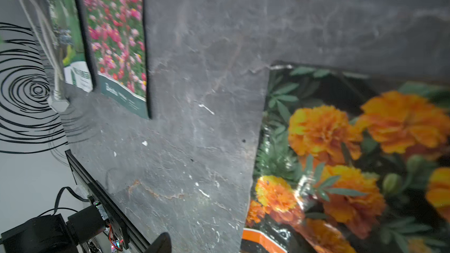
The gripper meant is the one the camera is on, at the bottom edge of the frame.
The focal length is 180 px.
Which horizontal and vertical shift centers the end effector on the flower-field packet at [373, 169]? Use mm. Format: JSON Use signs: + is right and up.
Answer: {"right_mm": 60, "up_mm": 43}
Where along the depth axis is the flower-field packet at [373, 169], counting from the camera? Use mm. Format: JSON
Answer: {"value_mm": 76}
